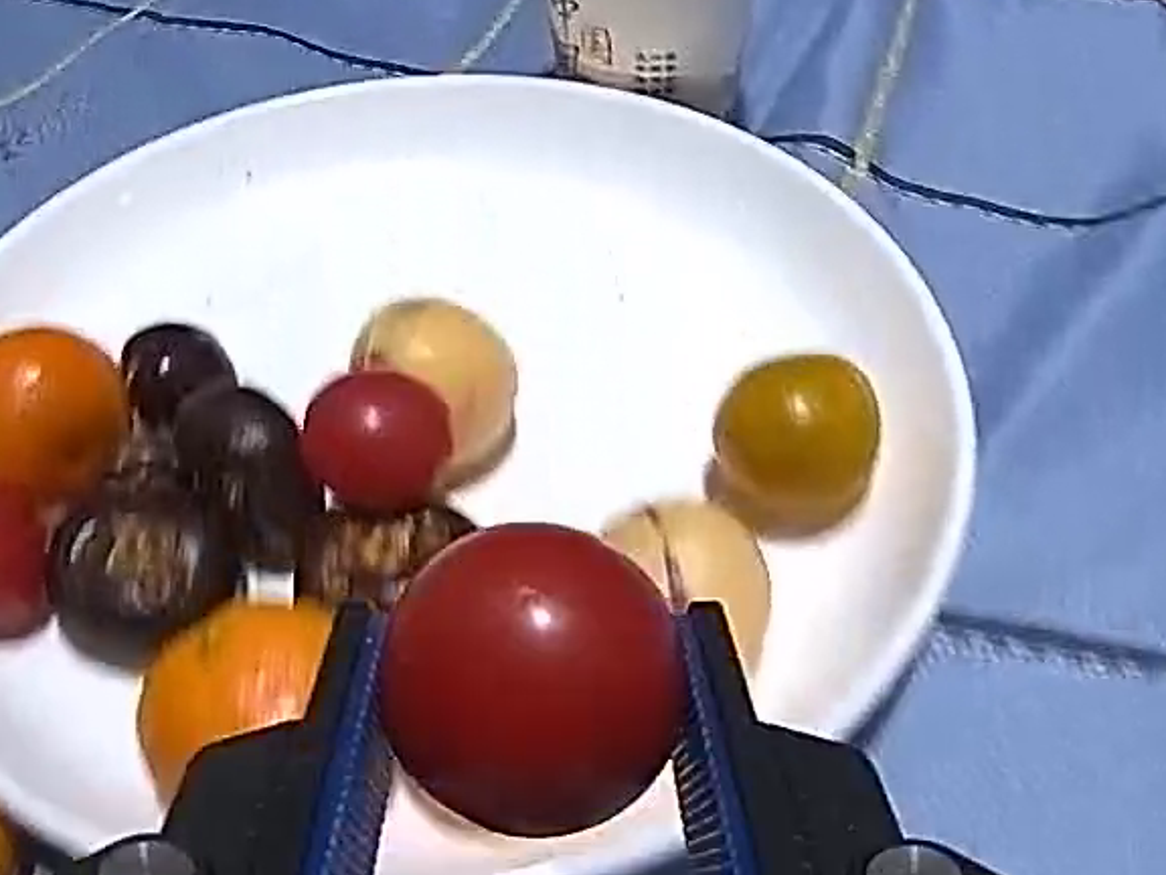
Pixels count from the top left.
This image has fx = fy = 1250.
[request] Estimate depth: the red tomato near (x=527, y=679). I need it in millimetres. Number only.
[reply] 102
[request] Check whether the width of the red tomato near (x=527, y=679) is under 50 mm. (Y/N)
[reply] Y
